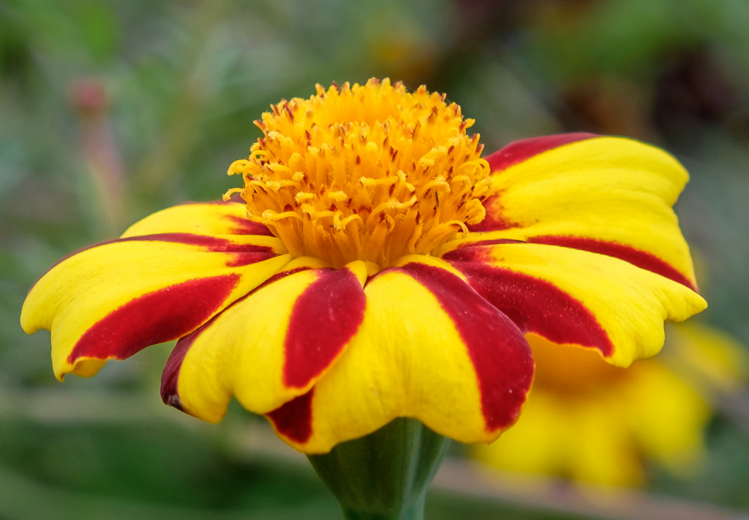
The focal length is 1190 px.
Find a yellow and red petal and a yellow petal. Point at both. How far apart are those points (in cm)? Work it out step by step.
Yellow and red petal: at (417, 366), depth ≈ 6.4 cm
Yellow petal: at (142, 293), depth ≈ 7.2 cm
Gap in the image plane ≈ 1.7 cm
Depth gap = 7.2 − 6.4 = 0.8 cm
Distance = √(gap in the image plane² + depth gap²) = √(1.7² + 0.8²) = 1.9 cm
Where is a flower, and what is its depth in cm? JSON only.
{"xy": [383, 273], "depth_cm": 7.1}
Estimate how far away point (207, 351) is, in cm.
6.7
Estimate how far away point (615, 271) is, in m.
0.07
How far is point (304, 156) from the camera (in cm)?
7.7
